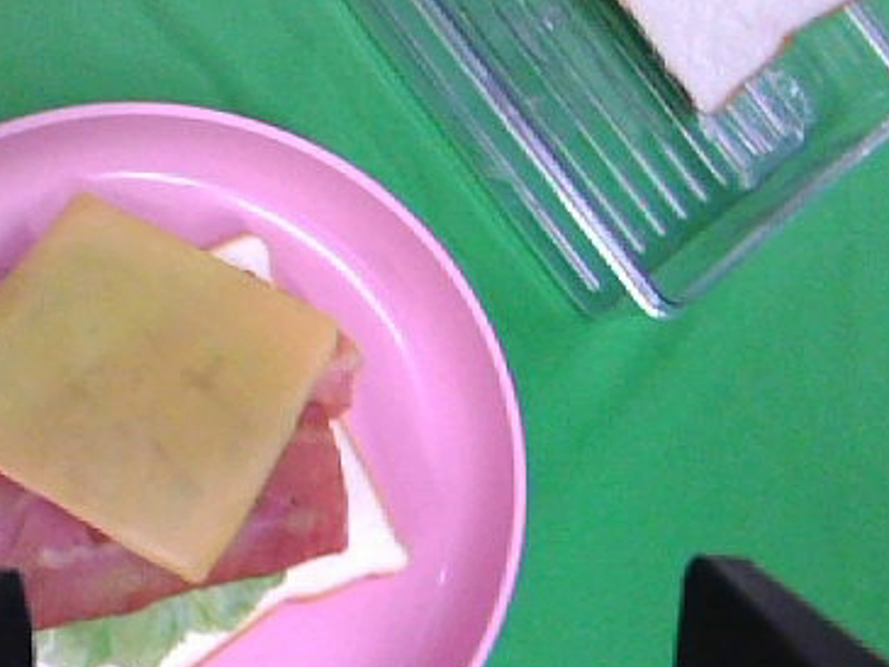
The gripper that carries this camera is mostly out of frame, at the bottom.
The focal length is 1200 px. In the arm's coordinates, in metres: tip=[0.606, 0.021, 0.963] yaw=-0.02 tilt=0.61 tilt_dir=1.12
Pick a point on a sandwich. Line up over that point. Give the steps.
Sandwich: pixel (120, 429)
Spot straight below the gripper: (111, 592)
Gap right in the image ~ 0.000 m
Gap up in the image ~ 0.042 m
Image right, in the arm's axes = (cos(yaw), sin(yaw)) = (cos(-0.02), sin(-0.02)) = (1.000, -0.020)
Image up, in the arm's axes = (-sin(yaw), cos(yaw)) = (0.020, 1.000)
Move = gap right * image right + gap up * image up = 0.000 * (1.000, -0.020) + 0.042 * (0.020, 1.000) = (0.001, 0.042) m
New position = tip + move = (0.606, 0.021) + (0.001, 0.042) = (0.607, 0.063) m
Distance to move = sqrt(0.001**2 + 0.042**2) = 0.042 m
Lined up already (within 0.02 m)? 0.042 >= 0.02, so no
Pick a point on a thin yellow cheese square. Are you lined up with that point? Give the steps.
Thin yellow cheese square: pixel (130, 376)
Spot straight below the gripper: (111, 592)
Gap right in the image ~ 0.002 m
Gap up in the image ~ 0.056 m
Image right, in the arm's axes = (cos(yaw), sin(yaw)) = (cos(-0.02), sin(-0.02)) = (1.000, -0.020)
Image up, in the arm's axes = (-sin(yaw), cos(yaw)) = (0.020, 1.000)
Move = gap right * image right + gap up * image up = 0.002 * (1.000, -0.020) + 0.056 * (0.020, 1.000) = (0.003, 0.056) m
New position = tip + move = (0.606, 0.021) + (0.003, 0.056) = (0.609, 0.077) m
Distance to move = sqrt(0.003**2 + 0.056**2) = 0.056 m
Lined up (within 0.02 m)? 0.056 >= 0.02, so no
